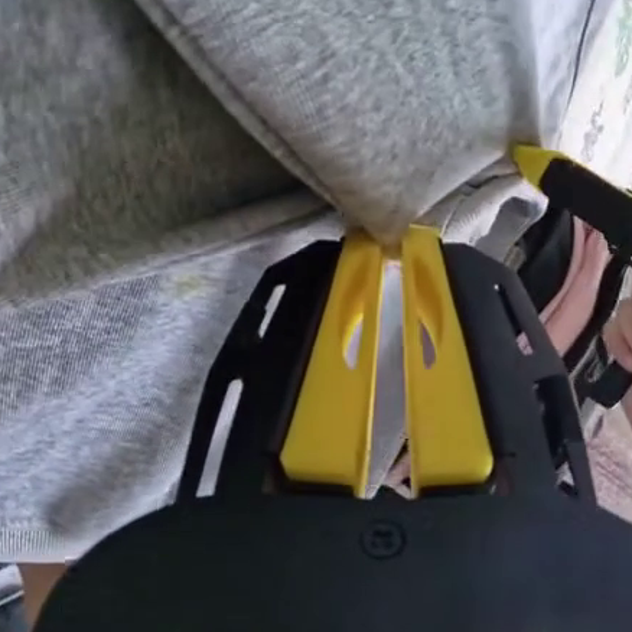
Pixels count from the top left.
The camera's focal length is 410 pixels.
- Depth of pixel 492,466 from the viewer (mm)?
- Close to 65 millimeters.
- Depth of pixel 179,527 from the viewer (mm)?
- Close to 58 millimeters.
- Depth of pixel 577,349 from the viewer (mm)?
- Close to 360 millimeters.
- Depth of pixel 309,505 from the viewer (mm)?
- Close to 59 millimeters.
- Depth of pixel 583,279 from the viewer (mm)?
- Close to 365 millimeters.
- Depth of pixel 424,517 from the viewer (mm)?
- Close to 55 millimeters.
